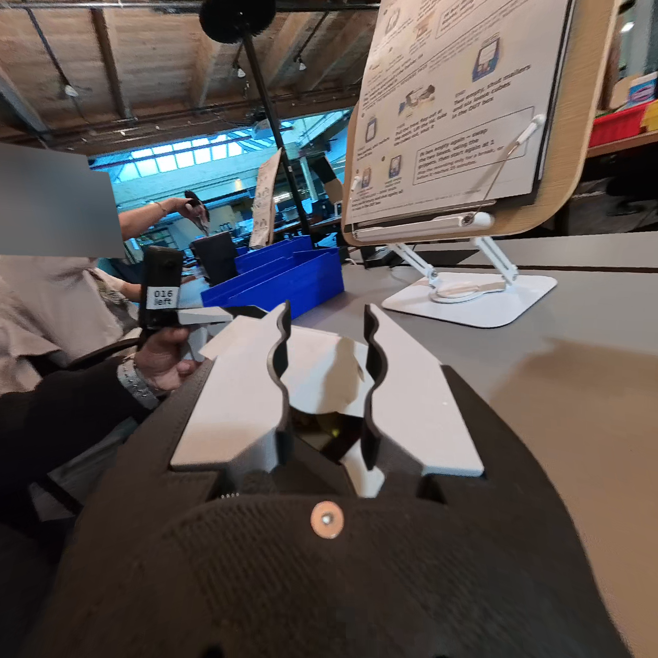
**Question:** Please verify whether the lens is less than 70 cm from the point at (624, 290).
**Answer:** yes

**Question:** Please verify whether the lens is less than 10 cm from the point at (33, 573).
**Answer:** no

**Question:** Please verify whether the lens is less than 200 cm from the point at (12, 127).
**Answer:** no

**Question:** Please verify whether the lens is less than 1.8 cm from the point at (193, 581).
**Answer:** no

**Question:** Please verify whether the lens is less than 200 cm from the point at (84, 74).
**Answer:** no

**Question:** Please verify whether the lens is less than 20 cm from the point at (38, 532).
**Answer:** no

